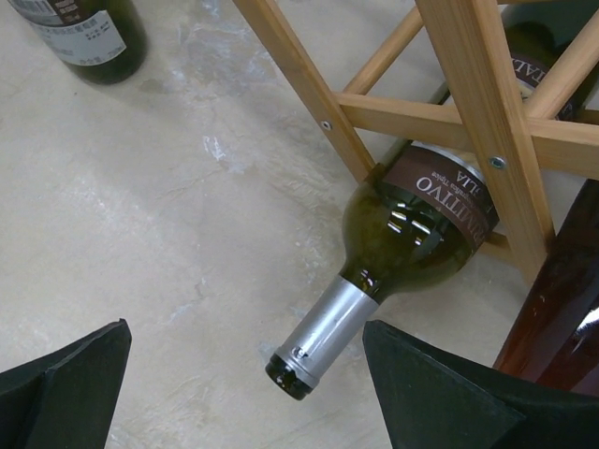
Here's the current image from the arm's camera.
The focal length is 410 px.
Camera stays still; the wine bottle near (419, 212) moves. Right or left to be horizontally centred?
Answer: left
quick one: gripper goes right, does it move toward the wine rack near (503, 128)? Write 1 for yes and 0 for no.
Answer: 1
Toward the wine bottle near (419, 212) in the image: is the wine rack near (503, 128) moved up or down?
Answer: down
